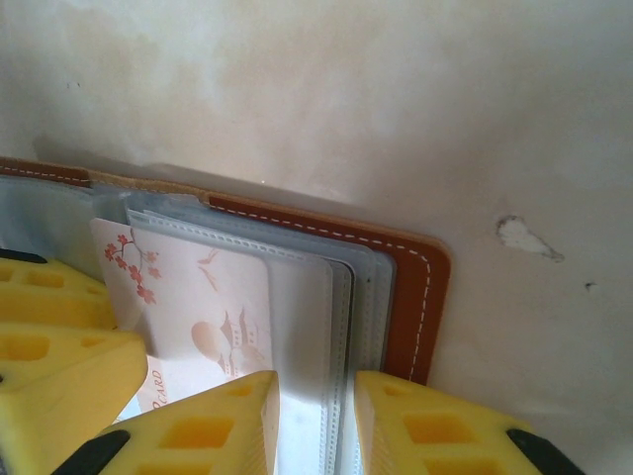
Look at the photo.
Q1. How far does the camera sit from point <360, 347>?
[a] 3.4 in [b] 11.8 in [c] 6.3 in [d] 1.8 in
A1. a

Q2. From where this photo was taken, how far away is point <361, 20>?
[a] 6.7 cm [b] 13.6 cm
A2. a

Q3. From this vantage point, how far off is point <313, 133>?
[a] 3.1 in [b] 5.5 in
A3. a

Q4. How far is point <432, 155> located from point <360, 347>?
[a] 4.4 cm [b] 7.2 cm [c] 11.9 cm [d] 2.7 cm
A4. a

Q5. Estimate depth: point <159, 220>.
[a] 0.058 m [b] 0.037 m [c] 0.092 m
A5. c

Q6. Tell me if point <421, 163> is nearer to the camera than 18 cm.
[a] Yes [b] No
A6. a

